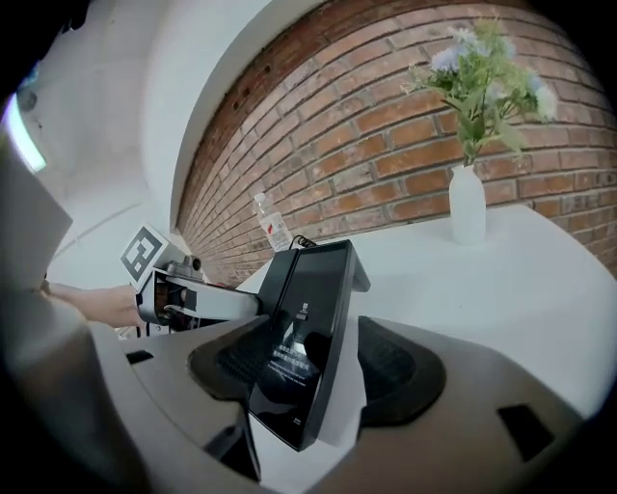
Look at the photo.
depth of the spot at (192, 206)
(Unit: cm) -> Maybe 106.7 centimetres.
From this vantage point, how far off is the spot at (392, 249)? (Unit: cm) -> Close to 28.2 centimetres.
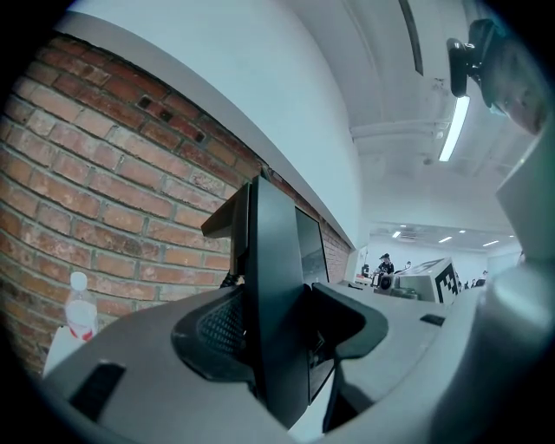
depth of the spot at (388, 217)
(Unit: cm) -> Maybe 227.4 centimetres.
From this vantage point, how far off is the spot at (330, 120)? (Unit: cm) -> Close to 83.3 centimetres.
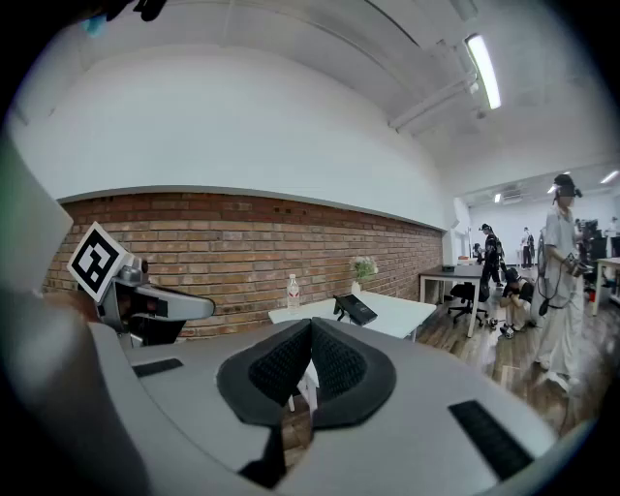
depth of the spot at (277, 276)
(Unit: cm) -> Maybe 88.0 centimetres.
From this vantage point, how far off is the spot at (327, 203)? (Unit: cm) -> Close to 99.1 centimetres.
